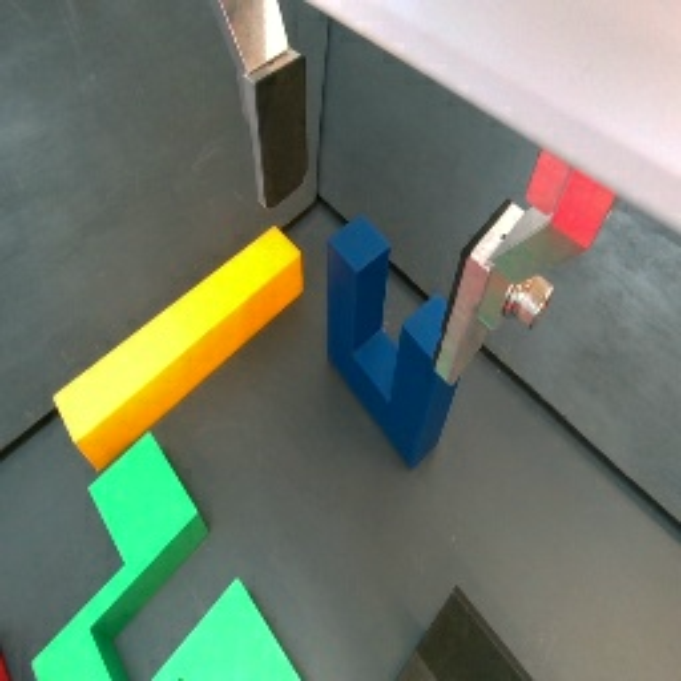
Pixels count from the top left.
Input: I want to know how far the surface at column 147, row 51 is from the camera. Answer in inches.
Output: approx. 13.6 in
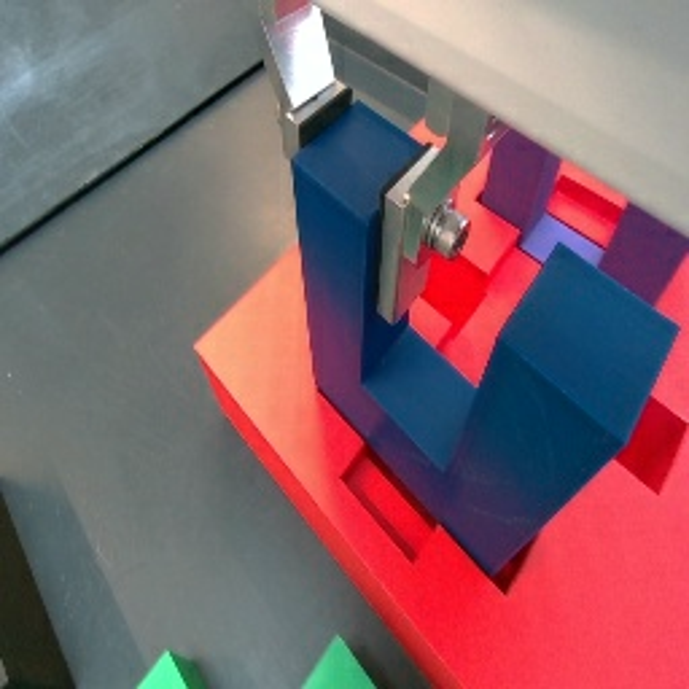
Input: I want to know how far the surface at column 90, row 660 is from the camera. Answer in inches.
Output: approx. 8.1 in
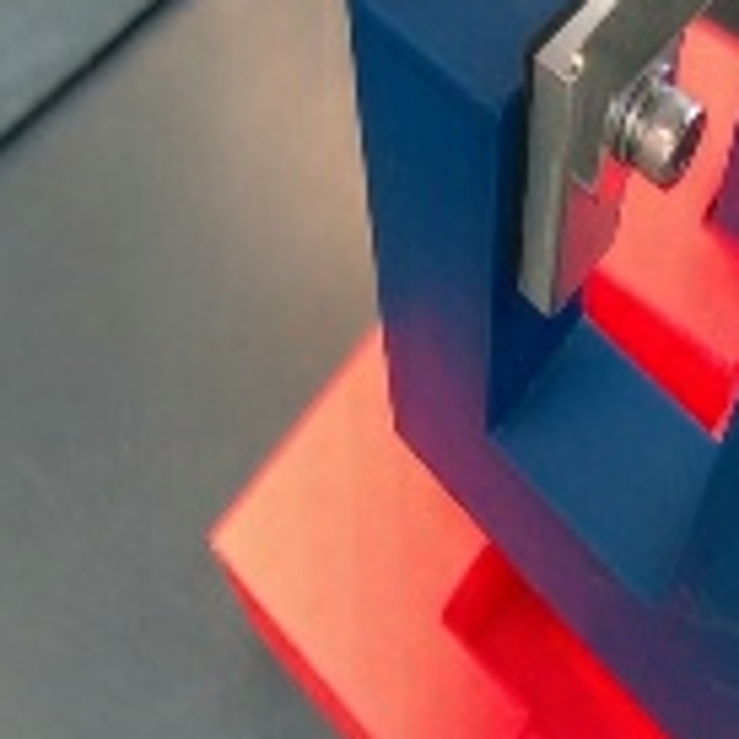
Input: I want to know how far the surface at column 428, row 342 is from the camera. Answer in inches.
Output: approx. 6.7 in
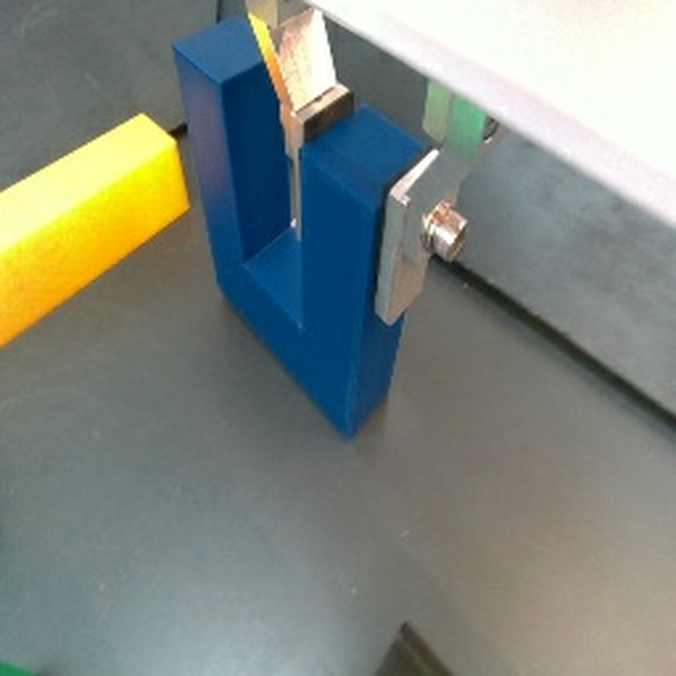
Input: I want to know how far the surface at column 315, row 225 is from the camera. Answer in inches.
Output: approx. 5.8 in
